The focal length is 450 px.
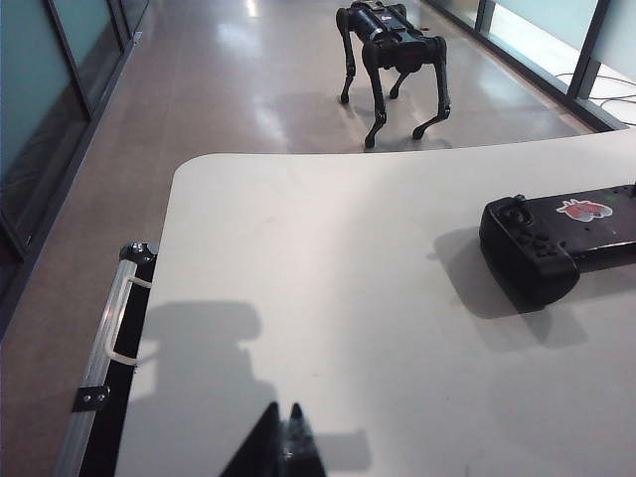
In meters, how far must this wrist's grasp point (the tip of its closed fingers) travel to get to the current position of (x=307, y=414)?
0.222

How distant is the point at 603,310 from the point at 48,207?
1.691 m

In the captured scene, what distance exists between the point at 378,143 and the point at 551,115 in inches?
34.44

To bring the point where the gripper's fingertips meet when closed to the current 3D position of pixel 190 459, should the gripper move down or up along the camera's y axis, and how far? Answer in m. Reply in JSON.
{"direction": "down", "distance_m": 0.097}

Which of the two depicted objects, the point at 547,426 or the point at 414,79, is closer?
the point at 547,426

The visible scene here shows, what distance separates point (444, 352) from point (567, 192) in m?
0.272

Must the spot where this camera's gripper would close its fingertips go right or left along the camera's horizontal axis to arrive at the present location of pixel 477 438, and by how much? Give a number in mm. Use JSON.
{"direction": "right", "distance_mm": 106}

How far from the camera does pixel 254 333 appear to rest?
35.2cm

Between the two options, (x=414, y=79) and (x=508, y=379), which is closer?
(x=508, y=379)

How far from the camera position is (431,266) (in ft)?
1.340

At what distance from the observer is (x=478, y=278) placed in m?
0.398

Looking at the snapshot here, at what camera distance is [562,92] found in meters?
2.218

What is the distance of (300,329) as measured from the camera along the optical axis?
35.5 centimetres

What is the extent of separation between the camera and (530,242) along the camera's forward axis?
37.3cm

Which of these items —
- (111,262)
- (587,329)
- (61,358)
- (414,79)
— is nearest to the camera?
(587,329)

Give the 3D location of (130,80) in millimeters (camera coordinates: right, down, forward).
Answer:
(-1075, -871, 2488)

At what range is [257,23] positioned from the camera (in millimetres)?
3237

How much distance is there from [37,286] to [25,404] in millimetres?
405

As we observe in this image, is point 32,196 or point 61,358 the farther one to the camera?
point 32,196

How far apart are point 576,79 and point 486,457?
2.320 metres

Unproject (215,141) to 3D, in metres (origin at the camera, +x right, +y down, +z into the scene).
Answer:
(-0.490, -0.431, 1.984)

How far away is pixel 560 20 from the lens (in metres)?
2.203

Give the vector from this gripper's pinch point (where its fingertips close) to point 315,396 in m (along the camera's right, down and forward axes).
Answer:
(0.002, 0.070, 0.217)

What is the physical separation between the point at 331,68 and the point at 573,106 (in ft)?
4.234

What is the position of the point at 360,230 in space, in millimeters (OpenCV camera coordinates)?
(33, -9, 448)

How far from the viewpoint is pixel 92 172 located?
179.7 cm

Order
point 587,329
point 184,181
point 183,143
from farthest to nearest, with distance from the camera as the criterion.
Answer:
point 183,143
point 184,181
point 587,329
